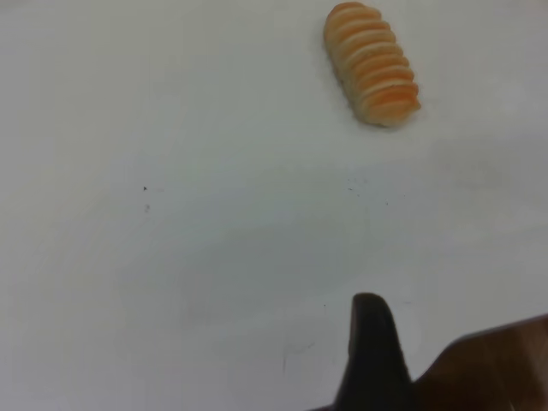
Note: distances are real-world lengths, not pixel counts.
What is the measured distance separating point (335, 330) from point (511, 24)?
0.375 metres

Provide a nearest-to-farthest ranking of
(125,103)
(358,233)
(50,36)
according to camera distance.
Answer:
(358,233) < (125,103) < (50,36)

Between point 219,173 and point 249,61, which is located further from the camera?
point 249,61

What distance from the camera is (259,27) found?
579 mm

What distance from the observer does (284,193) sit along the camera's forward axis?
483mm

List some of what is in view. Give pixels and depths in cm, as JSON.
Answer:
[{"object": "bare table", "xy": [215, 257], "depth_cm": 45.9}, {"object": "long bread", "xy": [371, 62], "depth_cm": 49.4}]

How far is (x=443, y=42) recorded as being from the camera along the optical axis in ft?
1.804

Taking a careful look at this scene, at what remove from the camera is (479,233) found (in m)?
0.452

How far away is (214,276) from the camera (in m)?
0.451

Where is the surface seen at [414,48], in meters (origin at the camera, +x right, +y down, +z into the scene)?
(0.140, -0.170, 0.549)

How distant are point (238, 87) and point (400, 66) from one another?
164 millimetres

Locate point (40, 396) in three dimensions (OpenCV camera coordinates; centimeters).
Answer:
(-18.9, 14.6, 41.8)

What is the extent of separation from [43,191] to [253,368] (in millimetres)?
265

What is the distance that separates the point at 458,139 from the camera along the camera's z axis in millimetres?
496

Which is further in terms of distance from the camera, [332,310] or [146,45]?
[146,45]

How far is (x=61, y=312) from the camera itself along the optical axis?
17.64 inches

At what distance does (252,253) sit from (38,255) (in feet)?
0.630

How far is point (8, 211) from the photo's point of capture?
0.497m
